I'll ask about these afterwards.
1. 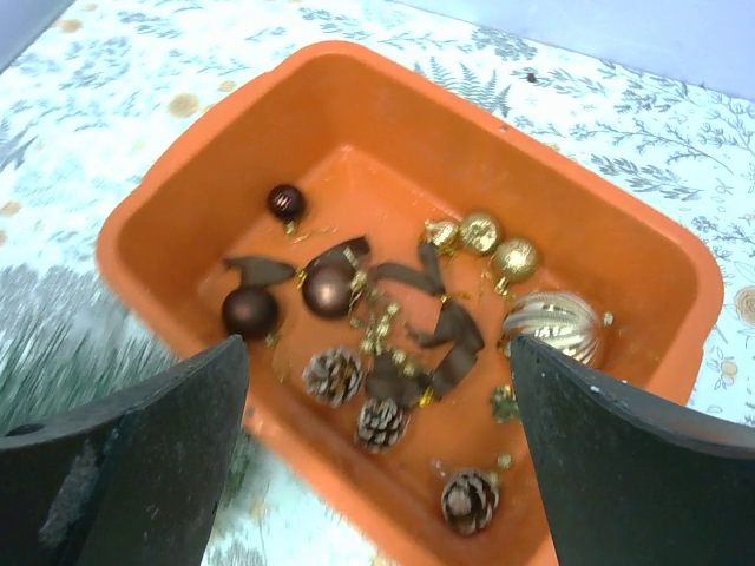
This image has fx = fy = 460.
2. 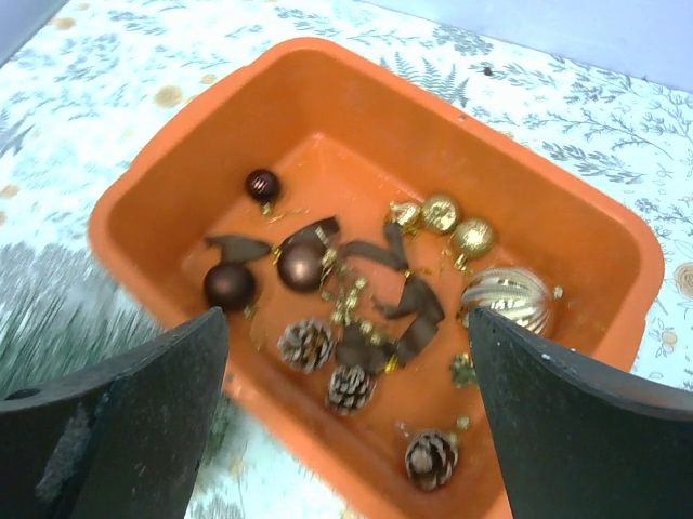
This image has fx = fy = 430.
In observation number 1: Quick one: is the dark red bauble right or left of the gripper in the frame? left
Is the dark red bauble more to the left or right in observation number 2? left
